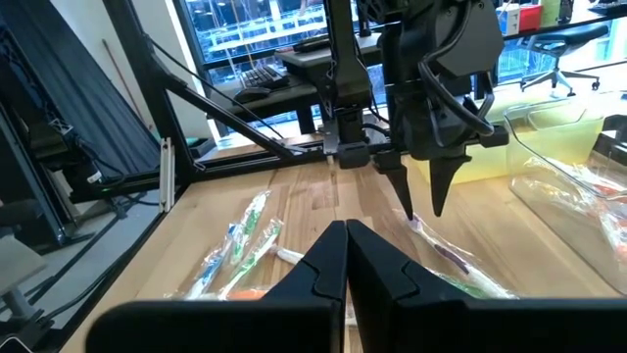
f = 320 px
Input: how much further back is the point at 29,48 compared to the point at 306,226
Report lengths in metres.
Output: 1.565 m
Input: please estimate depth for the point at 93,47
Report lengths in metres.
Output: 2.846 m
Input: Please tell me the depth of the point at 194,288 as seen from the camera. Report lengths in metres.
Output: 0.368 m
Input: please estimate depth for the point at 386,16
Report lengths in metres.
Output: 0.289 m
Input: The point at 294,188 closer than 1 m to the lens?
Output: yes
